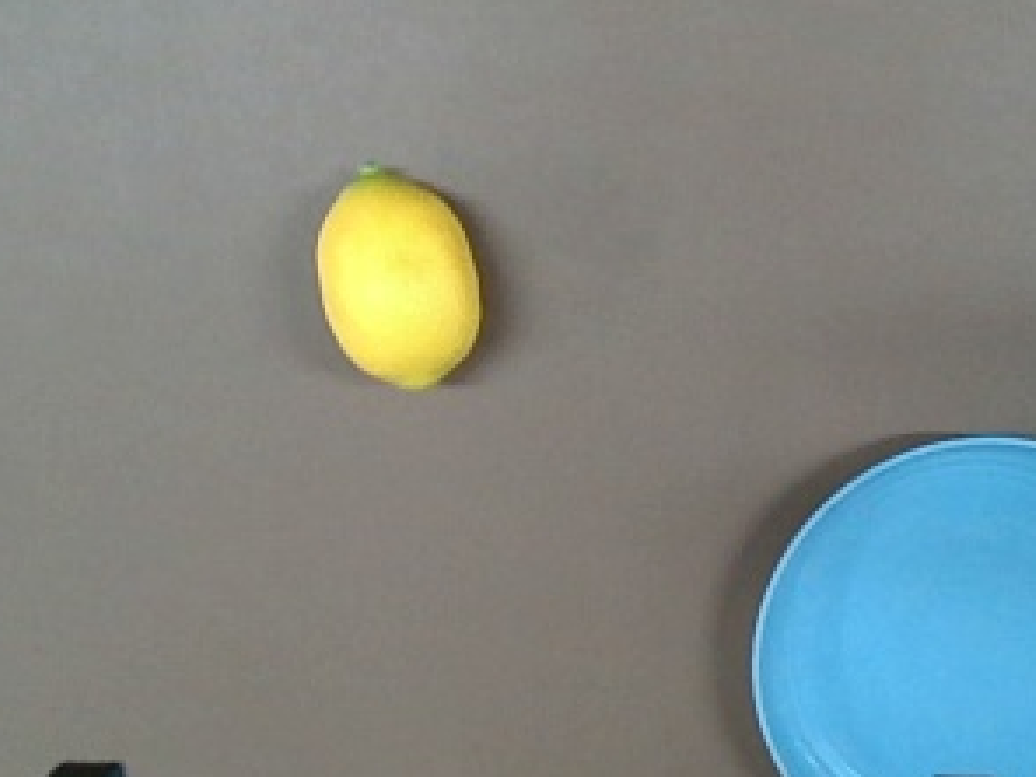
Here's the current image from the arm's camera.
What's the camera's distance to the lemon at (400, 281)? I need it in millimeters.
Roughly 529 millimeters.
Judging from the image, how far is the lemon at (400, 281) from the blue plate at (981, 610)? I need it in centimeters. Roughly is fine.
About 29 centimeters, straight-line.
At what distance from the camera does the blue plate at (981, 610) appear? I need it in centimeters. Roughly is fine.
Around 60 centimeters.
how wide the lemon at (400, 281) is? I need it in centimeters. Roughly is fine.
Around 6 centimeters, I'd say.
